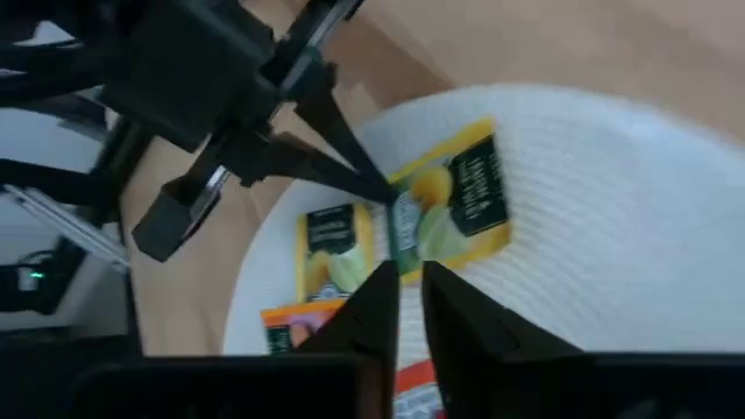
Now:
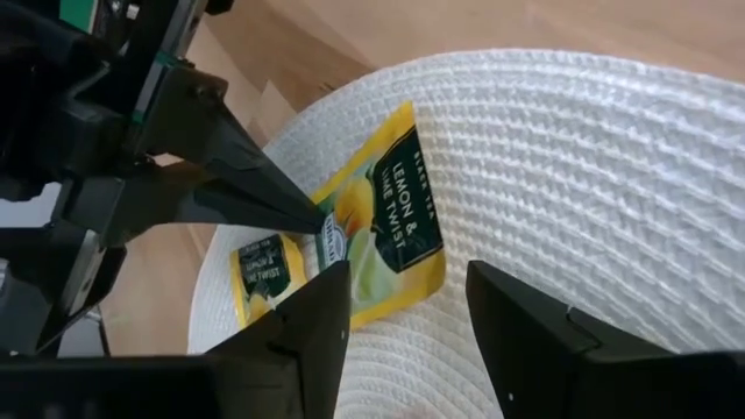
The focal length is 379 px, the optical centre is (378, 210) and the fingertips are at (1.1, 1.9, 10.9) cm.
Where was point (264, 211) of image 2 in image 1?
[355, 180]
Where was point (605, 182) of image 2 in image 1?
[629, 193]
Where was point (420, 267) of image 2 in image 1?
[487, 233]
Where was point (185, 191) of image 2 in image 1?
[306, 153]
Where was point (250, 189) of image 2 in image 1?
[346, 161]
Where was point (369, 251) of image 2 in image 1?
[442, 221]
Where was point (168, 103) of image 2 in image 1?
[311, 88]
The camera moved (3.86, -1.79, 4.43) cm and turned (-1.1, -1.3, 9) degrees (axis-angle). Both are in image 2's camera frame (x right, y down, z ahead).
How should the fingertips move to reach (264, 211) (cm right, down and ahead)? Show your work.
Same point in image 1: (355, 180)
Lens distortion: small
Corrected for the turn = (355, 180) rotated by (1.1, 1.3, -9) degrees = (359, 176)
Parallax in x = 359 − 264 = 95 px
Pixels from centre = 359 − 378 = -19 px
Depth = (focal length × move right − pixels from centre × move ahead) / parallax = (379 × 3.86 − (-19) × 4.43) / 95 = (1462.94 − (-84.17)) / 95 = 1547.11 / 95 = 16.3 cm
Right of the camera = (x − centre x) × depth / focal length = (264 − 378) × 16.3 / 379 = -4.9 cm
Down from the camera = (y − centre y) × depth / focal length = (211 − 210) × 16.3 / 379 = 0.0 cm
Offset = (right, down, depth) − fingertips = (-4.9, 0.0, 16.3) − (1.1, 1.9, 10.9) = (-6.0, -1.9, 5.4) cm
Between the fingers? no
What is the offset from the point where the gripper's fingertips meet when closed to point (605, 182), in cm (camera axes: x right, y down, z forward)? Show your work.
Same point in image 1: (629, 193)
Lens distortion: small
Corrected for the turn = (629, 193) rotated by (1.1, 1.3, -9) degrees = (636, 145)
Parallax in y = 145 − 182 = -37 px
Pixels from centre = 145 − 210 = -65 px
Depth = (focal length × move down − pixels from centre × move ahead) / parallax = (379 × (-1.79) − (-65) × 4.43) / (-37) = (-678.41 − (-287.95)) / (-37) = -390.46 / (-37) = 10.6 cm
Right of the camera = (x − centre x) × depth / focal length = (605 − 378) × 10.6 / 379 = 6.3 cm
Down from the camera = (y − centre y) × depth / focal length = (182 − 210) × 10.6 / 379 = -0.8 cm
Offset = (right, down, depth) − fingertips = (6.3, -0.8, 10.6) − (1.1, 1.9, 10.9) = (5.2, -2.7, -0.3) cm
Between the fingers? no
